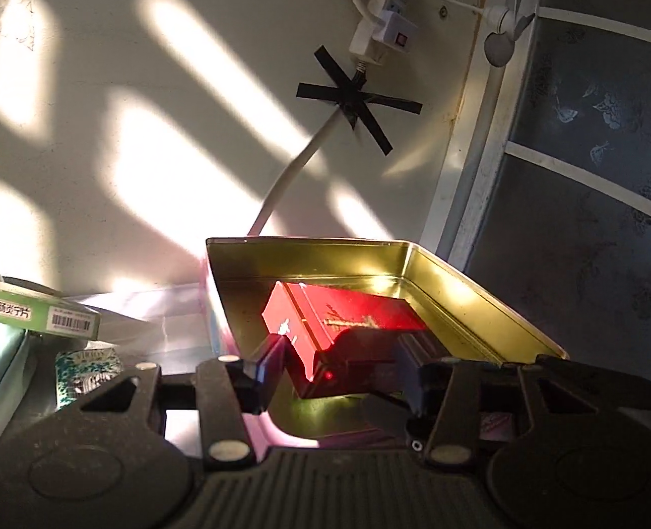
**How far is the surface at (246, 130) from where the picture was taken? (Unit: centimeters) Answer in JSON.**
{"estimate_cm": 41.5}

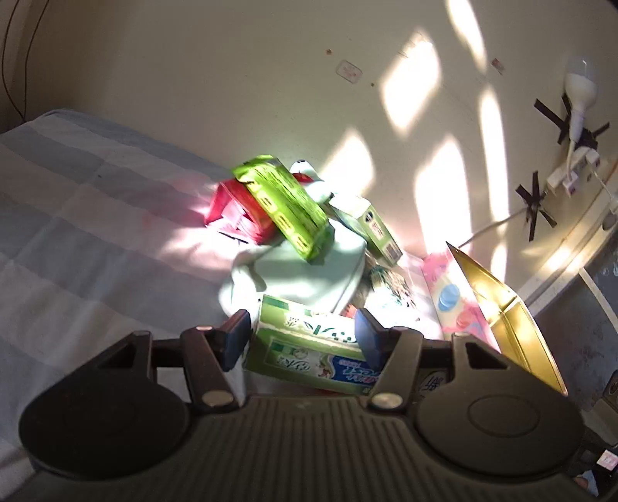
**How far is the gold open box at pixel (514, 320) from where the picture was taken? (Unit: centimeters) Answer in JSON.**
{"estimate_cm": 54.1}

